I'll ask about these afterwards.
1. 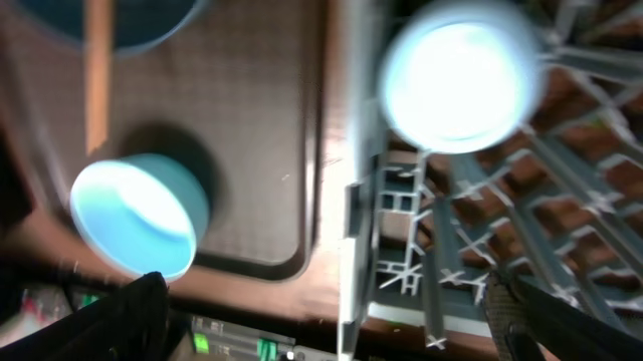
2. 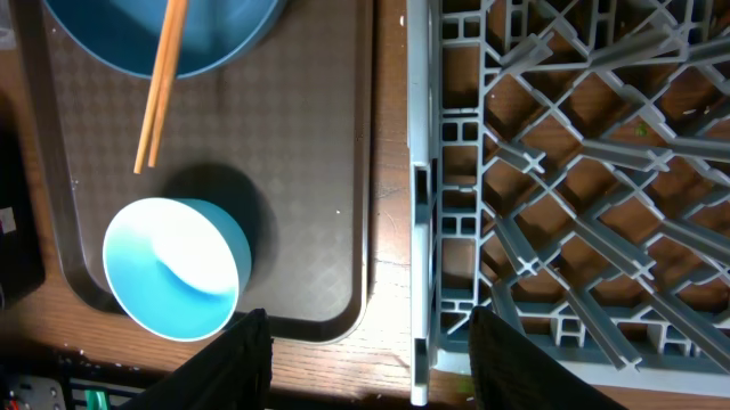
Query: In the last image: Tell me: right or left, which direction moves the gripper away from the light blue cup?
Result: right
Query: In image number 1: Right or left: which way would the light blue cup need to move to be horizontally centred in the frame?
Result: right
